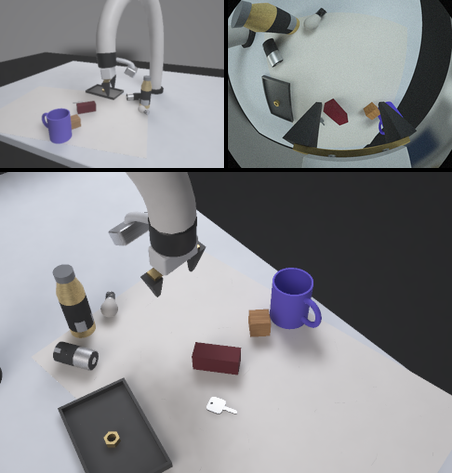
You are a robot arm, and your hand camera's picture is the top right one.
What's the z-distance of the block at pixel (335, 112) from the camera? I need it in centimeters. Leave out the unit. 18
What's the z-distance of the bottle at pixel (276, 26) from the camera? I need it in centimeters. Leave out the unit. 7
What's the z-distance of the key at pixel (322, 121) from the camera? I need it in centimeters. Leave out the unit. 24
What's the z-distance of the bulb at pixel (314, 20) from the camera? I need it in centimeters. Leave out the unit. 10
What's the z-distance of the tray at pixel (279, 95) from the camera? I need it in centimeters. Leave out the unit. 19
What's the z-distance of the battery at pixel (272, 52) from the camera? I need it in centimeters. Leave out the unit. 12
